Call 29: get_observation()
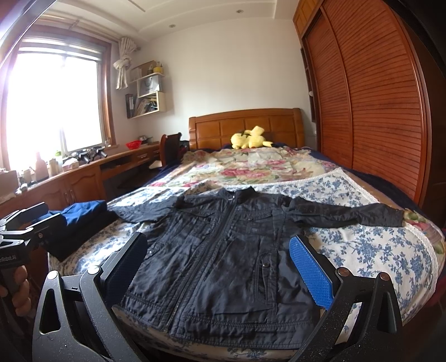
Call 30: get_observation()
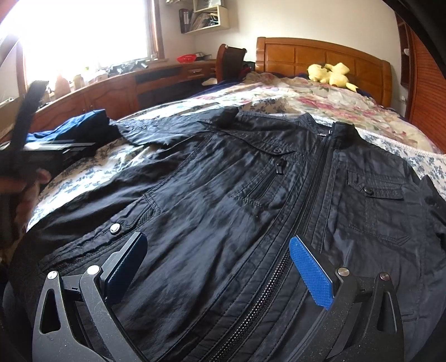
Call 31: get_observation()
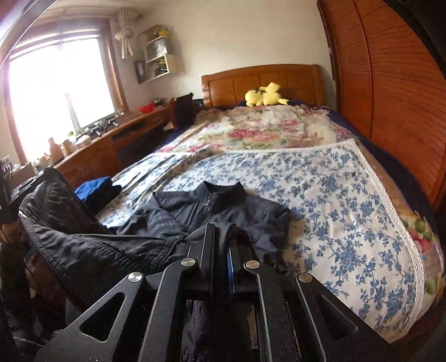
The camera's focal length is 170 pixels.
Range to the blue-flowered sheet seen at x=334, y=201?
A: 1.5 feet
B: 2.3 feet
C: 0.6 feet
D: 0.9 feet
A: 1.5 feet
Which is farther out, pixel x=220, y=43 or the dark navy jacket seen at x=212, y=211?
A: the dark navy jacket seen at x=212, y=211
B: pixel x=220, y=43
B: pixel x=220, y=43
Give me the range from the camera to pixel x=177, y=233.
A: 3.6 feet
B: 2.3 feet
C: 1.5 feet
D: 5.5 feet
C: 1.5 feet
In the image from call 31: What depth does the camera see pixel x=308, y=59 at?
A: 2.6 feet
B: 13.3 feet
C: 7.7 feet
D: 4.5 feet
D: 4.5 feet
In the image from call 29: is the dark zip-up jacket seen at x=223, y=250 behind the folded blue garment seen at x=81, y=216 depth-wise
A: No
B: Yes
A: No
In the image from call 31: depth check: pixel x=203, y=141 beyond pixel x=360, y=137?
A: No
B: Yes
B: Yes
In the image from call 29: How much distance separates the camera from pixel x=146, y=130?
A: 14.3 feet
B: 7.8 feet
B: 7.8 feet
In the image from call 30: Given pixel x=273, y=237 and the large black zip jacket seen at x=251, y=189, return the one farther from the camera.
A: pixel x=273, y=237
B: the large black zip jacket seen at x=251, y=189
B: the large black zip jacket seen at x=251, y=189
